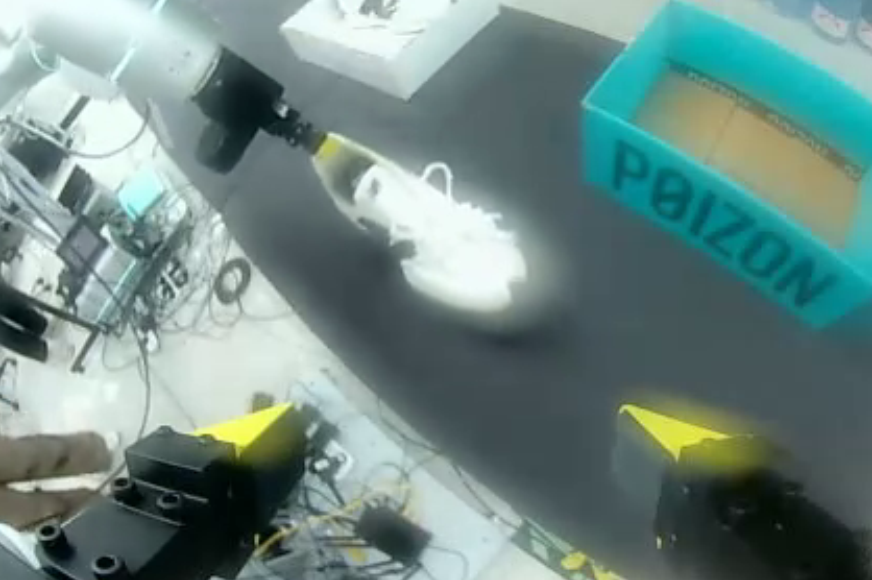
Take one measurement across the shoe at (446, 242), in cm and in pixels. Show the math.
Physical size ~ 26.1 cm
Edges: (335, 136), (512, 305)
Size in the image = sqrt((512 - 335)**2 + (305 - 136)**2) = 245 px
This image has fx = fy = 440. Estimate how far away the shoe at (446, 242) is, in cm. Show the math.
Depth = focal length * physical size / size in the image = 440 * 26.1 / 245 = 46.9 cm
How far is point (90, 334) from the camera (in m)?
1.708
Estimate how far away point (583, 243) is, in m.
0.568
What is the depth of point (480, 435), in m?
0.499
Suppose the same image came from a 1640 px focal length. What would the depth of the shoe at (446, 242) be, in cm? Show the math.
Depth = focal length * physical size / size in the image = 1640 * 26.1 / 245 = 174.7 cm
